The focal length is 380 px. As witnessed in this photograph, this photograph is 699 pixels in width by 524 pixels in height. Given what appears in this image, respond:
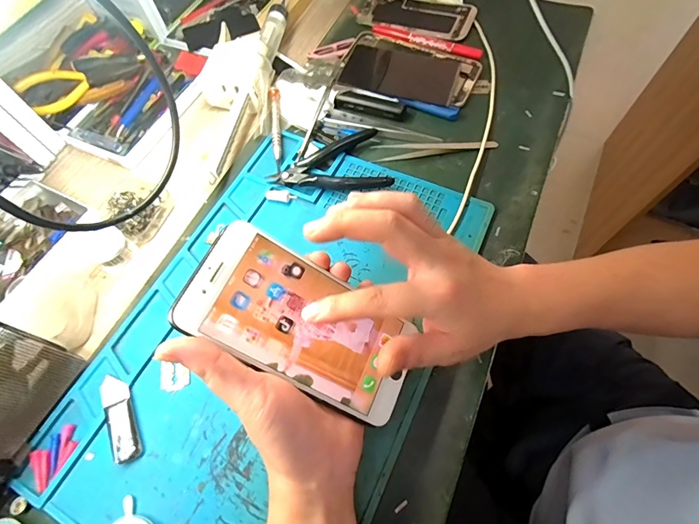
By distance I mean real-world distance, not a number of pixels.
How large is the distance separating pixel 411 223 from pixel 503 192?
17.8 centimetres

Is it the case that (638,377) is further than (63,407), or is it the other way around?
(638,377)

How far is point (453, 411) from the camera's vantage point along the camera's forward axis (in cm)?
28.1

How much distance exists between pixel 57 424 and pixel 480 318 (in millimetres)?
322

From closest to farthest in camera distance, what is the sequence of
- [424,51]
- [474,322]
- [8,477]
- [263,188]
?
[474,322] → [8,477] → [263,188] → [424,51]

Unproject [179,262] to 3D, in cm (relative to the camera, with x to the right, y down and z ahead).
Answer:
(-15.6, 0.1, 34.8)

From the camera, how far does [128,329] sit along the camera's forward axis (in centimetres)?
32.1

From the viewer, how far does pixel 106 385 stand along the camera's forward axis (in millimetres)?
298

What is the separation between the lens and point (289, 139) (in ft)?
1.341

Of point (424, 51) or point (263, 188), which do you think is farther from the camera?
point (424, 51)

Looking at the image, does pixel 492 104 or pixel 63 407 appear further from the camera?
pixel 492 104

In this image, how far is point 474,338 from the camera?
24.8 cm

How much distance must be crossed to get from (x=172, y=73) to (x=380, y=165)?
0.985 feet

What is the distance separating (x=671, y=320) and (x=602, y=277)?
6.4 centimetres

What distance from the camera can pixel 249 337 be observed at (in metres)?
0.230

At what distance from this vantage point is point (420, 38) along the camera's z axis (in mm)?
464

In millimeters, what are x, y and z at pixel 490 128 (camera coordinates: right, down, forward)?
(148, -141, 398)

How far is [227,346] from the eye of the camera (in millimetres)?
223

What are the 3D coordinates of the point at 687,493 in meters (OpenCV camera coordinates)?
(0.249, 0.170, 0.279)

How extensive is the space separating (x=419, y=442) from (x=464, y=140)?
0.290 metres

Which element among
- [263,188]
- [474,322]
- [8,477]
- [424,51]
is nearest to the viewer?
[474,322]

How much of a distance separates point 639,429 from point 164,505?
1.388 feet

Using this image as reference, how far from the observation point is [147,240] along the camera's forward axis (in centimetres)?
37.1
